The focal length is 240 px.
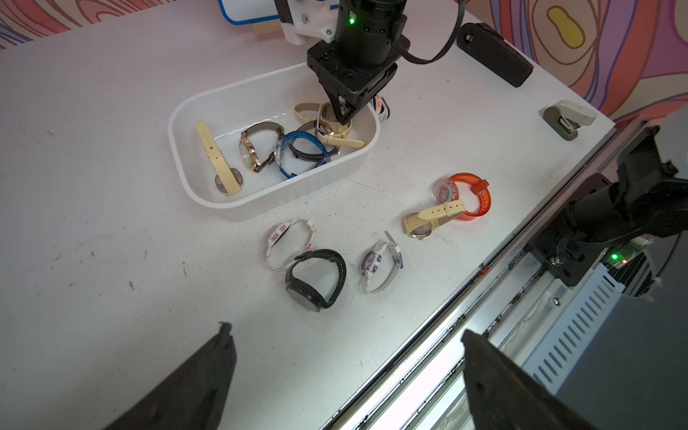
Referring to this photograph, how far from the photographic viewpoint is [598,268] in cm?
32.9

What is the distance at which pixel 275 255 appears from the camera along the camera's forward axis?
0.980 ft

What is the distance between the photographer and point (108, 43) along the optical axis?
415mm

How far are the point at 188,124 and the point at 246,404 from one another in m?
0.308

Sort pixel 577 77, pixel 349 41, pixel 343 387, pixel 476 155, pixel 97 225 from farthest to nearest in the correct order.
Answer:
pixel 577 77, pixel 476 155, pixel 97 225, pixel 343 387, pixel 349 41

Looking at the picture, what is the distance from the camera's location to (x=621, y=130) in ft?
1.473

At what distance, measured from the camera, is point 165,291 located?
0.272 m

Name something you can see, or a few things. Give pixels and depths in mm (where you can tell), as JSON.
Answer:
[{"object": "pink-faced watch", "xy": [289, 242], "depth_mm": 307}, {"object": "black watch", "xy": [316, 278], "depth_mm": 293}, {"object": "purple-faced watch", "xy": [380, 266]}, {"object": "table", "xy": [111, 187], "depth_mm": 314}, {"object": "storage box", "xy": [275, 197], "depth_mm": 284}, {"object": "orange watch", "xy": [466, 196]}]

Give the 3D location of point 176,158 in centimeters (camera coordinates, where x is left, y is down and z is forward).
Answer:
(18.5, -5.4, 26.5)

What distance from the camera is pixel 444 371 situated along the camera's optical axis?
26.7 centimetres

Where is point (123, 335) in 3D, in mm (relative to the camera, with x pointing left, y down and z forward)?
(233, 123, 252)

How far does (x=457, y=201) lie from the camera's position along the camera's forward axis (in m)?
0.283

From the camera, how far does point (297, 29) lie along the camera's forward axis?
0.262m

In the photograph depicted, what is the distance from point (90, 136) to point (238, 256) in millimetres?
280

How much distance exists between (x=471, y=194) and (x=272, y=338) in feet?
1.062

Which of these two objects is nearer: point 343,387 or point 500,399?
point 500,399

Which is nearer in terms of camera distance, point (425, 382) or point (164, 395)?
point (164, 395)

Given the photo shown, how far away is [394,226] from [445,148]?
162 millimetres
